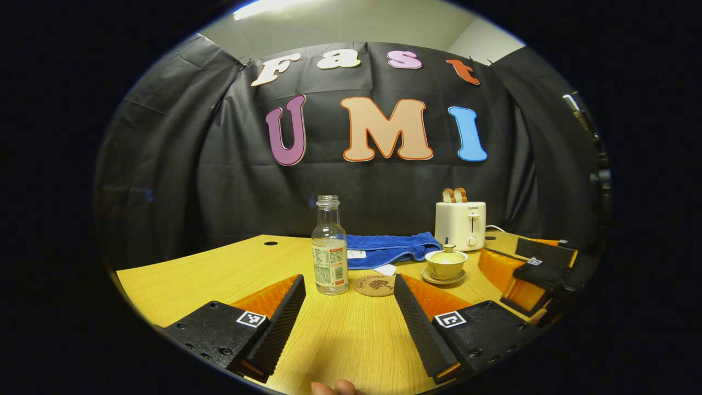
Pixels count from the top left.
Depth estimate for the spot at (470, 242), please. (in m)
Roughly 0.410 m.
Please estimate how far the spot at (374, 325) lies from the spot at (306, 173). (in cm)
Looks like 62.2 cm.
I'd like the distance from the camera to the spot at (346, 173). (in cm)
65.4 cm.
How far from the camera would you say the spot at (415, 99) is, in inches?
23.6 in or so.
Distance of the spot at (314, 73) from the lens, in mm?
Looks like 625 mm.
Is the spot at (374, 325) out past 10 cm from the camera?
yes
